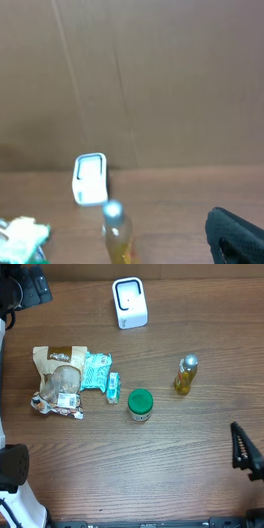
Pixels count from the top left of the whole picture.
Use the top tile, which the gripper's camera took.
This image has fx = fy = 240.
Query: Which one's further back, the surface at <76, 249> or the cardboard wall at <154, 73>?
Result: the cardboard wall at <154, 73>
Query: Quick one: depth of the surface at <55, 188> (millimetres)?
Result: ~714 mm
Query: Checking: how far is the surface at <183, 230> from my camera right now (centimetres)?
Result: ~50.3 cm
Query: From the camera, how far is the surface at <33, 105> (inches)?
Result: ~29.4 in
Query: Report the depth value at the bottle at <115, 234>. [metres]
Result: ~0.347 m
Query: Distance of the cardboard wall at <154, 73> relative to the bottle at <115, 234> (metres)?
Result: ~0.426 m
